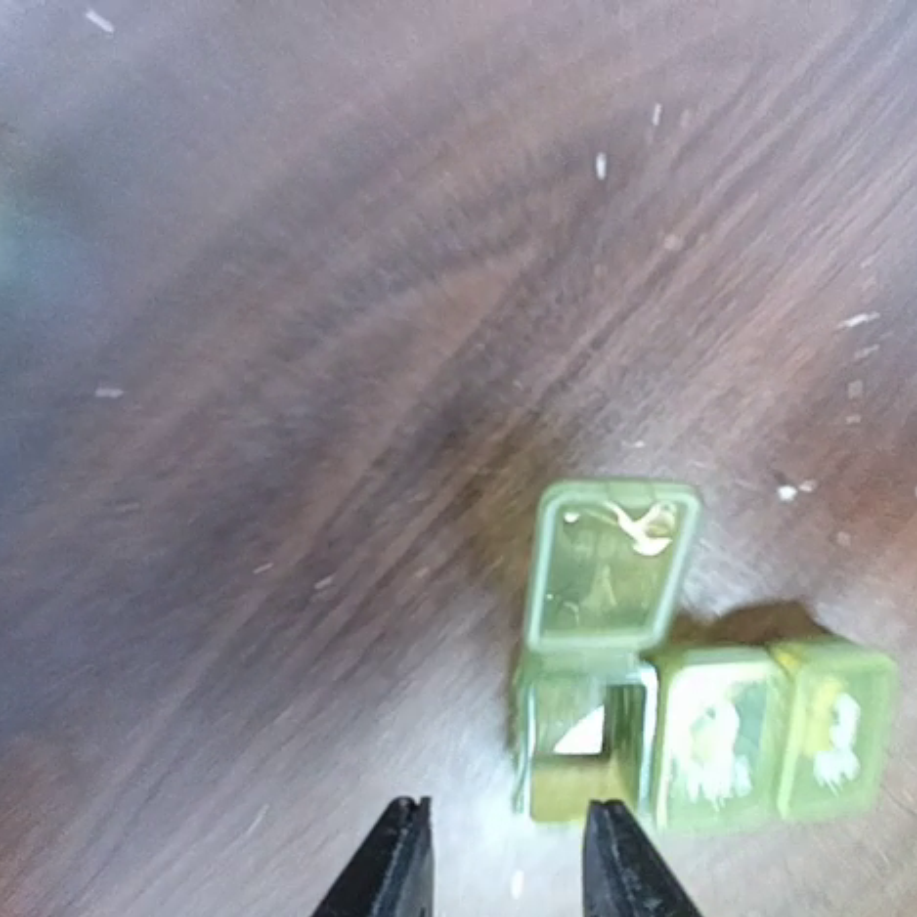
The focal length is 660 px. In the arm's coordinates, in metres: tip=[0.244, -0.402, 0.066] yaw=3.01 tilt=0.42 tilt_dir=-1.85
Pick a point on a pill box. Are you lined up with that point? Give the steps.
Pill box: pixel (700, 728)
Going straight down, the gripper lands at: (494, 712)
Offset right in the image ≈ 0.042 m
Offset up in the image ≈ 0.002 m
Image right, in the arm's axes = (cos(yaw), sin(yaw)) = (cos(3.01), sin(3.01)) = (-0.991, 0.131)
Image up, in the arm's axes = (-sin(yaw), cos(yaw)) = (-0.131, -0.991)
Move = offset right * image right + offset up * image up = 0.042 * (-0.991, 0.131) + 0.002 * (-0.131, -0.991) = (-0.042, 0.004) m
Target = tip + move = (0.244, -0.402) + (-0.042, 0.004) = (0.202, -0.398) m
Length of the move = sqrt((-0.042)^2 + 0.004^2) = 0.042 m
Lined up (within 0.02 m)? 0.042 >= 0.02, so no
